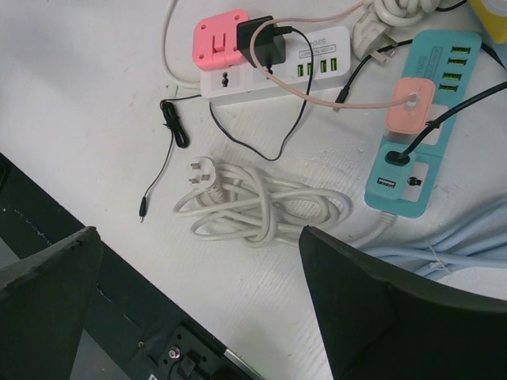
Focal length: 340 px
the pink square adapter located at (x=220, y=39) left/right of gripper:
right
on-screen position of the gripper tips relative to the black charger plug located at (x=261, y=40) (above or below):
below
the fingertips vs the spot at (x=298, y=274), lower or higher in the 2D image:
higher
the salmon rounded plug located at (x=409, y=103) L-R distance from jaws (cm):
right 14.6
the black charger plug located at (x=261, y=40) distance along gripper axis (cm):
21.5
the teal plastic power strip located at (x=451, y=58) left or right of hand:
right
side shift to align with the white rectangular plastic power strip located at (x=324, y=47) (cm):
right 11.6
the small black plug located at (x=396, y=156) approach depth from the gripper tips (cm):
8.9
